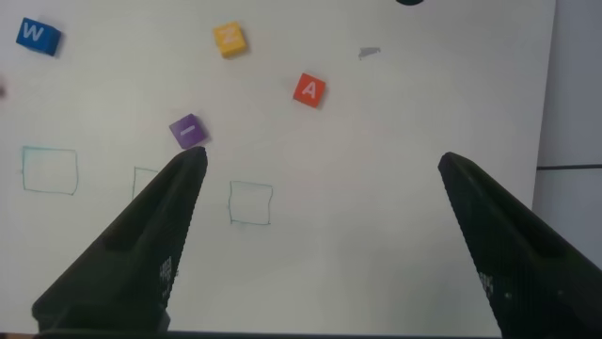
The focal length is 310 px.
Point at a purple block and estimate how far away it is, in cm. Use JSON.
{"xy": [189, 133], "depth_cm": 34.2}
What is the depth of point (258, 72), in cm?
36.4
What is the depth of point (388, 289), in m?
0.379
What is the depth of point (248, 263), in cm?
36.4
